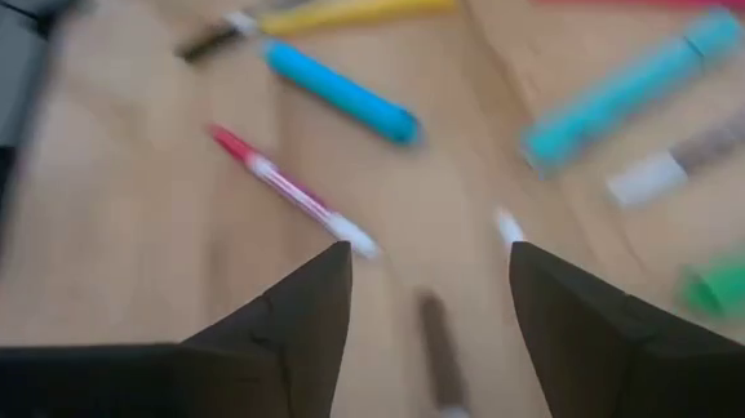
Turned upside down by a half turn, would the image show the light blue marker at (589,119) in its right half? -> no
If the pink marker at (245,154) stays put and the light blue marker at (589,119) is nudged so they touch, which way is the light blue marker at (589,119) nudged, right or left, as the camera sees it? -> left
